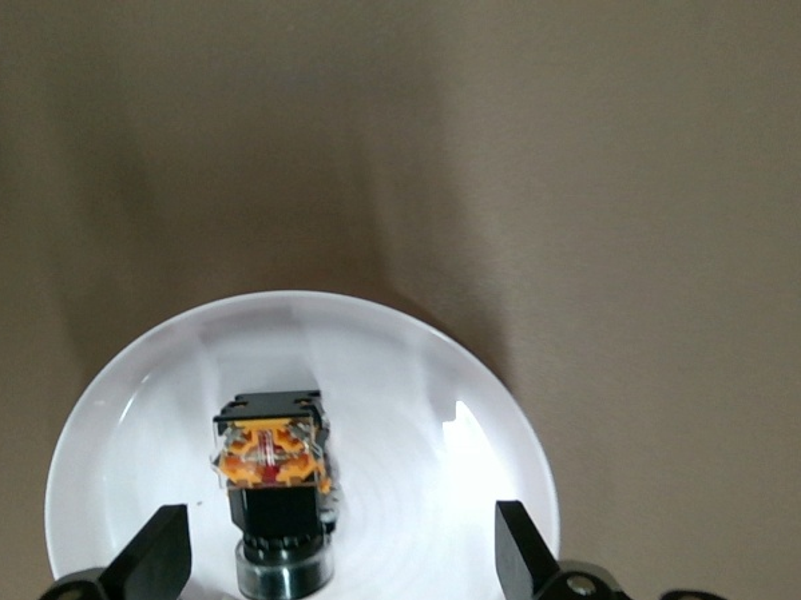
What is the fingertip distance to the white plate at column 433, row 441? 4.6 cm
